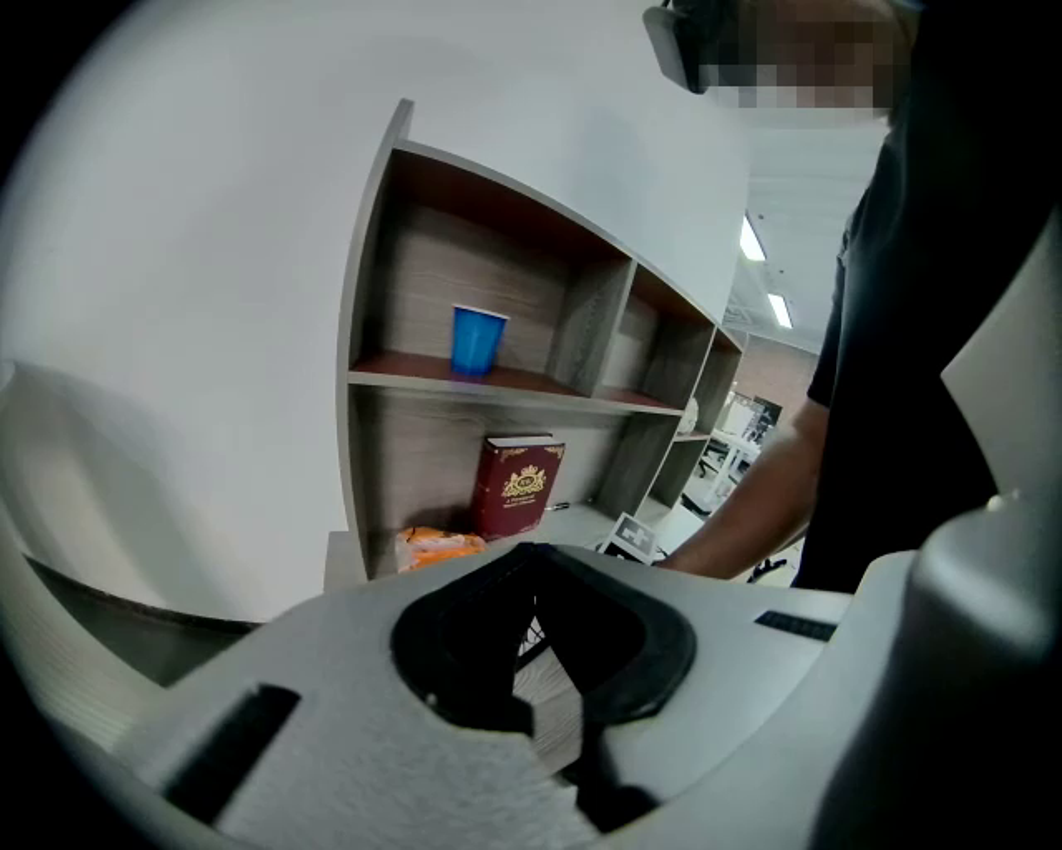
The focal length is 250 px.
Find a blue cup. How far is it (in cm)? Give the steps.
Pixel: (480, 337)
Opposite edges: (453, 338), (498, 349)
Size in pixels = sqrt((498 - 453)**2 + (349 - 338)**2) = 46 px
Physical size ~ 5.5 cm
Distance from the camera = focal length * physical size / size in pixels = 250 * 5.5 / 46 = 29.9 cm
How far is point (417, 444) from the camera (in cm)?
40.0
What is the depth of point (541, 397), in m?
0.32
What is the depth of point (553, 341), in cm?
43.6
